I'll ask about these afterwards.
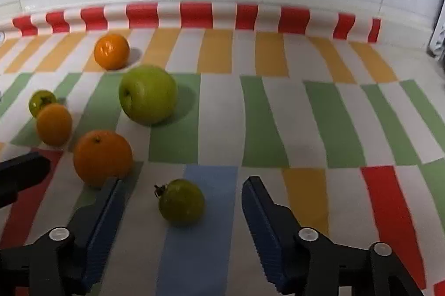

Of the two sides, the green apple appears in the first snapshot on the left.
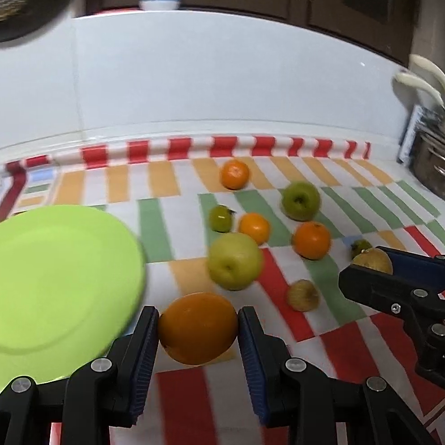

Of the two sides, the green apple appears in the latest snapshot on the right.
